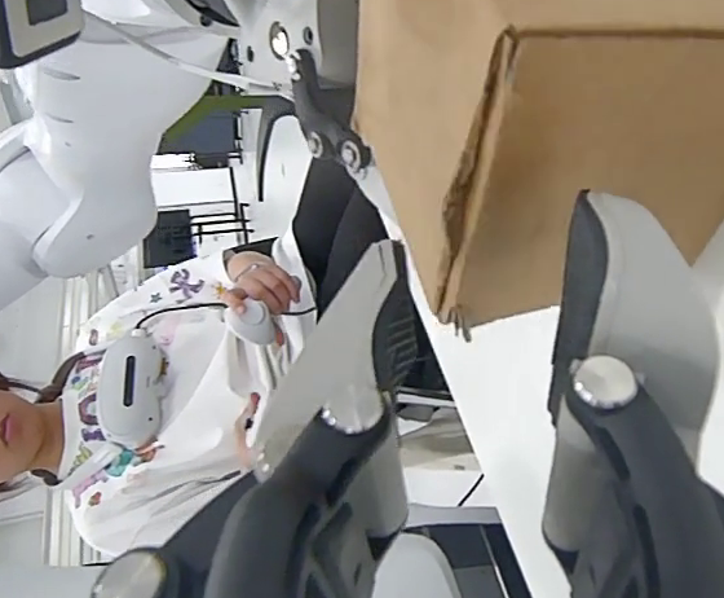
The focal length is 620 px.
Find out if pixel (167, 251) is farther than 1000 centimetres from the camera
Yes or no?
no
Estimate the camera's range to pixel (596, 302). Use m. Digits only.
0.087
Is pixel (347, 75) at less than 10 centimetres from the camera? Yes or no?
no
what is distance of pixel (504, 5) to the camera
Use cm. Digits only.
9.6
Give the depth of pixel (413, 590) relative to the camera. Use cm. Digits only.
52.8
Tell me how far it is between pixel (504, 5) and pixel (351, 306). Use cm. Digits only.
5.6
